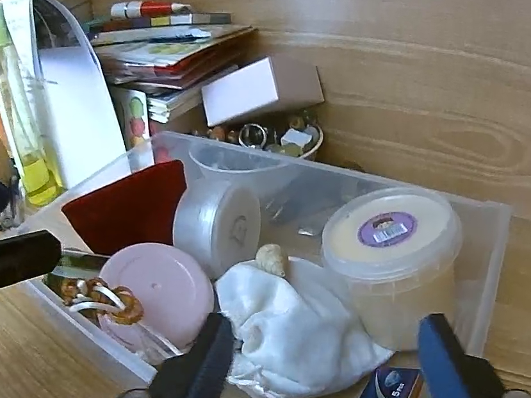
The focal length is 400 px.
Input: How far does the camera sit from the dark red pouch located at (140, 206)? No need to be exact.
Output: That's 218 mm.
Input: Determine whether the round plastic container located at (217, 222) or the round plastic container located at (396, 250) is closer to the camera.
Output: The nearer one is the round plastic container located at (396, 250).
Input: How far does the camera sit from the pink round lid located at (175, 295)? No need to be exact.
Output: Depth: 183 mm.
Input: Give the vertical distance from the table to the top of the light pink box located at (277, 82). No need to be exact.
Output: Its top is 116 mm up.
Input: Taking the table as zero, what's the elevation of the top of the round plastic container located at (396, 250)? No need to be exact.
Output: It reaches 82 mm.
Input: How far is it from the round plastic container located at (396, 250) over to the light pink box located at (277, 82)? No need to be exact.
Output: Around 158 mm, point to point.
